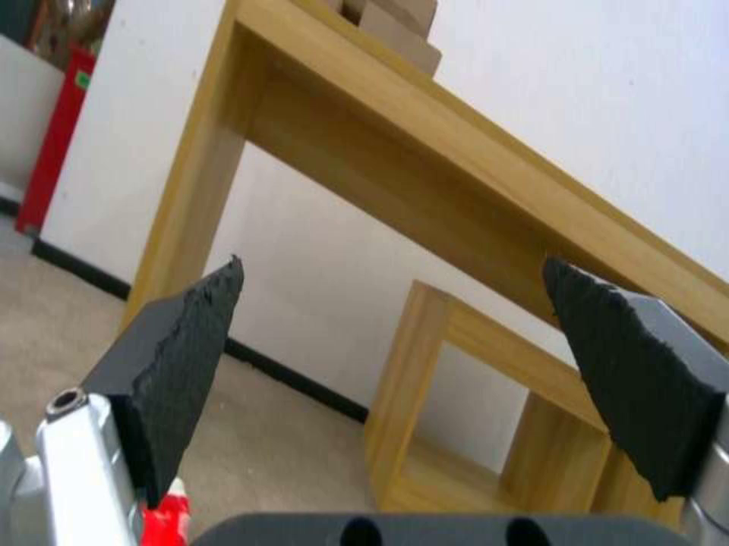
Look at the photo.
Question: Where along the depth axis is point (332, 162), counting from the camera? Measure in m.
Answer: The camera is 1.078 m from point (332, 162).

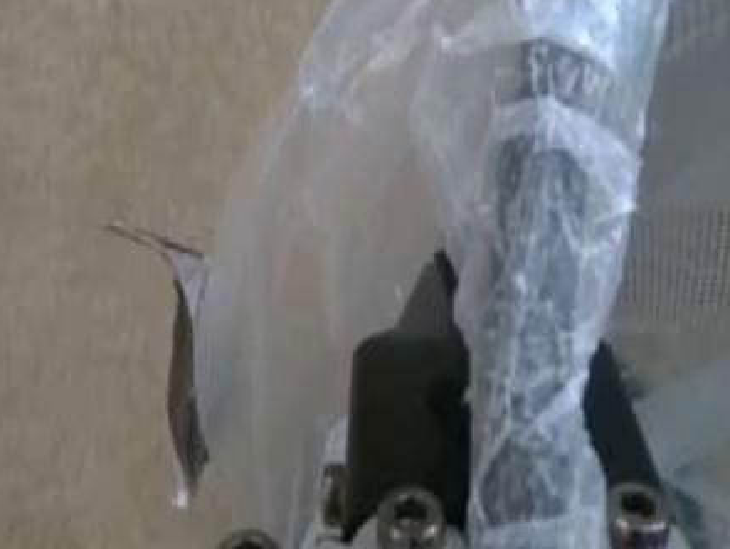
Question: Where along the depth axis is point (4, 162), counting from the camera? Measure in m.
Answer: The camera is 0.399 m from point (4, 162).

